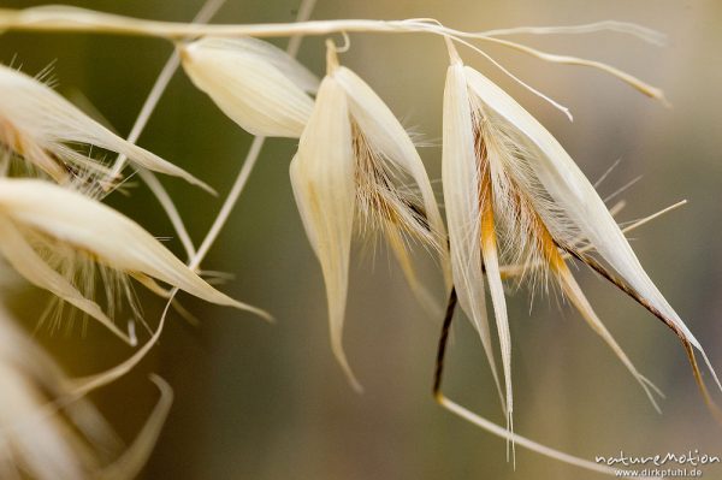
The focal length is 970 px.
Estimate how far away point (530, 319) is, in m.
0.09
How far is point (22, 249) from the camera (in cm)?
5.7
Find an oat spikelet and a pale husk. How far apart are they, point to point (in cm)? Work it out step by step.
Oat spikelet: pixel (522, 209), depth ≈ 6.3 cm
Pale husk: pixel (252, 83), depth ≈ 6.2 cm
Gap across the image ≈ 1.9 cm
Depth gap = 6.3 − 6.2 = 0.1 cm
Total distance = √(gap across the image² + depth gap²) = √(1.9² + 0.1²) = 1.9 cm
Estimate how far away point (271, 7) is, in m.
0.09
